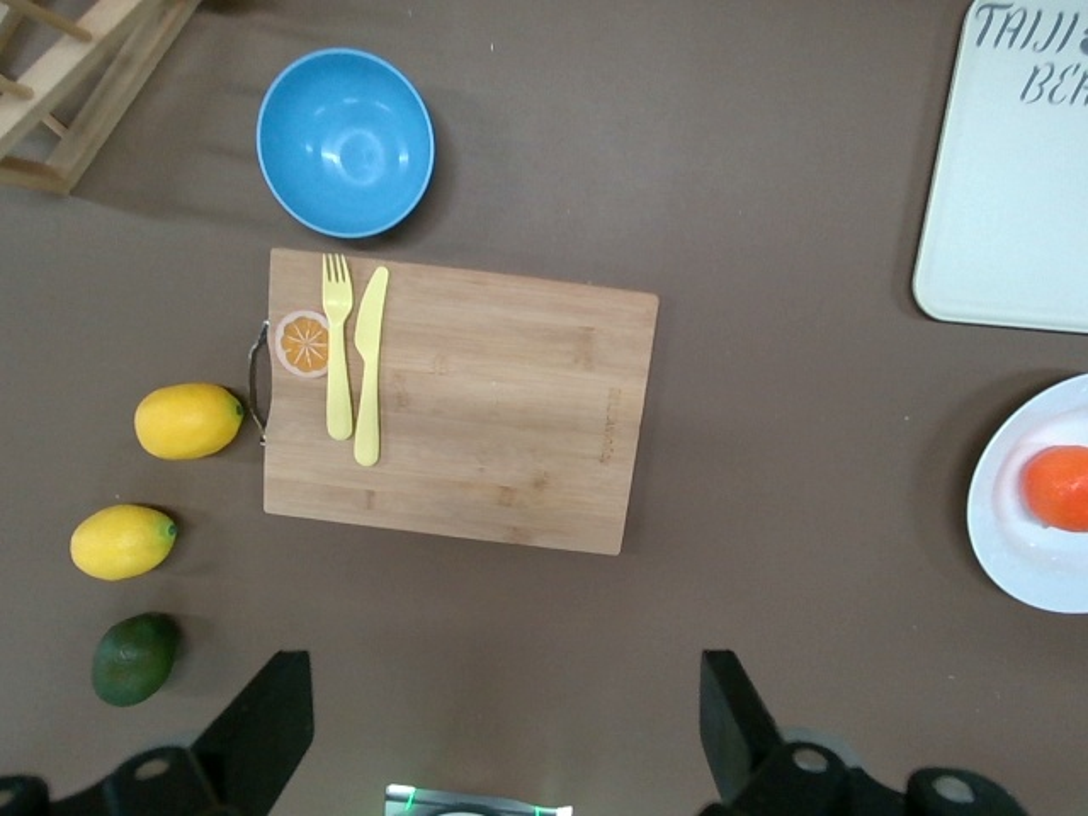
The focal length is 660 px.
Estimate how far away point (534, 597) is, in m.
0.630
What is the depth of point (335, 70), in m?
0.498
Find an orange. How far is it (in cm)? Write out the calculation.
Pixel: (1056, 476)
Edge pixels: (1054, 447), (1054, 526)
Apparent size = 526 − 447 = 79 px
Real size ≈ 6.8 cm
Distance from the camera = focal length × real size / apparent size = 660 × 6.8 / 79 = 56.8 cm
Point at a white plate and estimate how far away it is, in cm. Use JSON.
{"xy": [1037, 561], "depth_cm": 60.9}
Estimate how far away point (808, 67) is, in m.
0.526
